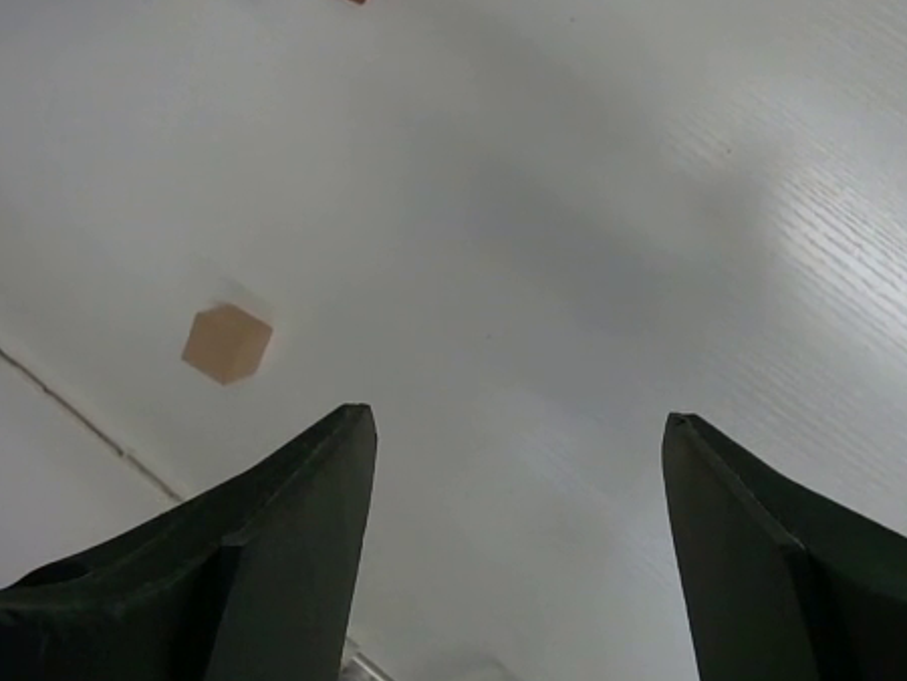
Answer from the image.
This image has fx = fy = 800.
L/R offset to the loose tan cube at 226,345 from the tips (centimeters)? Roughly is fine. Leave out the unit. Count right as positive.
-15
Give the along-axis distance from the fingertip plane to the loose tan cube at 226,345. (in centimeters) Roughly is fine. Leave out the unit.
18
